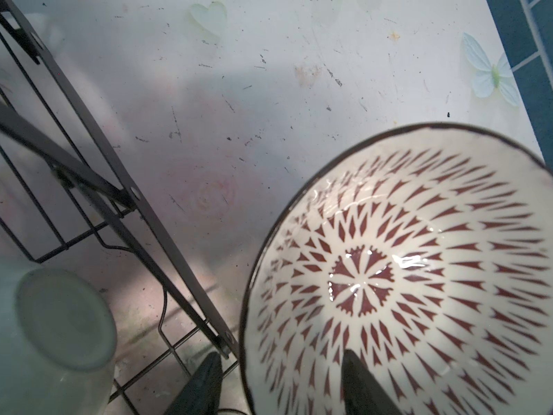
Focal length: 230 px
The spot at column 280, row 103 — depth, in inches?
9.2 in.

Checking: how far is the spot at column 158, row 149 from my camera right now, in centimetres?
19.8 cm.

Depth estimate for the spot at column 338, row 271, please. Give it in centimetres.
11.0 cm.

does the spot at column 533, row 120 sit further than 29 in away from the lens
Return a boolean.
False

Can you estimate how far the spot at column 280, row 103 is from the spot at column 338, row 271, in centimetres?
17.6 cm.

